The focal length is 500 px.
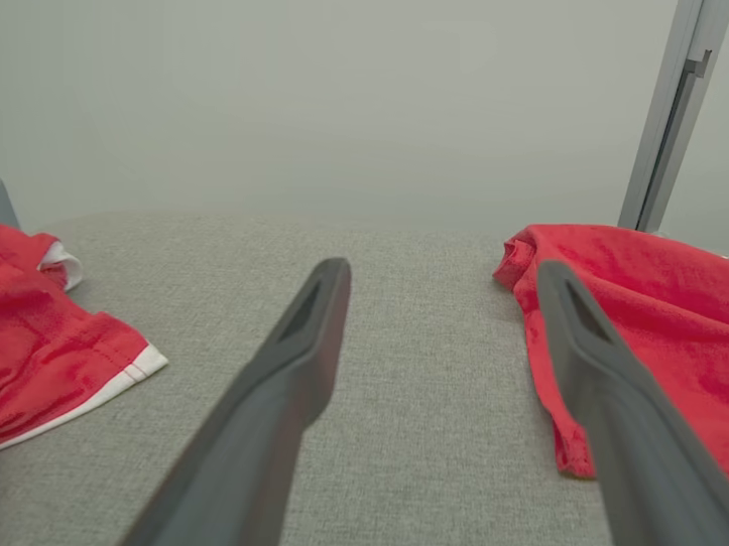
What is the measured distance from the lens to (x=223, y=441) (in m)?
0.070

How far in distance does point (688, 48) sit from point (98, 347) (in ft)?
2.242

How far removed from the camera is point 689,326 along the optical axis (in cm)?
24.4

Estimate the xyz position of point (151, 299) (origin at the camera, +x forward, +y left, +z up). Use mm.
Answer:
(340, 132, -16)

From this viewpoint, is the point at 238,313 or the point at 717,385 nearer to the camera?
the point at 717,385

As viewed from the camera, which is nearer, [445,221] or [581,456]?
[581,456]

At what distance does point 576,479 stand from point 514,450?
2.9cm

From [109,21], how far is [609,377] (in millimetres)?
801

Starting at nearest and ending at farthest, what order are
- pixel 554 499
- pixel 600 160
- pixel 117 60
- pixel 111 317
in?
pixel 554 499 < pixel 111 317 < pixel 600 160 < pixel 117 60

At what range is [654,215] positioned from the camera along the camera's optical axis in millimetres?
663

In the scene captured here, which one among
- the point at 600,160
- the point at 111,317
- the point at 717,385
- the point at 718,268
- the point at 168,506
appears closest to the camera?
the point at 168,506

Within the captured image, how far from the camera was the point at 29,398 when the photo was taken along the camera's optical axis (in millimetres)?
255

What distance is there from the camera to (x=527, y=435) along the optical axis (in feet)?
0.745

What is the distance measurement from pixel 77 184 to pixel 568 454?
2.794 feet

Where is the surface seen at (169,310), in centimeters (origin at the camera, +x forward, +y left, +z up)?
(32.8, 11.7, -2.3)

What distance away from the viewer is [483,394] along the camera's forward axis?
25.0 cm

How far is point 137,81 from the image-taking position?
0.725 m

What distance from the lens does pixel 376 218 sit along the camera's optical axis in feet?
2.473

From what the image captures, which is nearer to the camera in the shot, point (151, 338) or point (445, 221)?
point (151, 338)

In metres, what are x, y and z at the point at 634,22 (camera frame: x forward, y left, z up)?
(0.538, -0.329, 0.310)

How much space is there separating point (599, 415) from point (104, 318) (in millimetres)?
274

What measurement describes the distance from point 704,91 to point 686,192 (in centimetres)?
14.6

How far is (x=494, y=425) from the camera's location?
9.20 inches
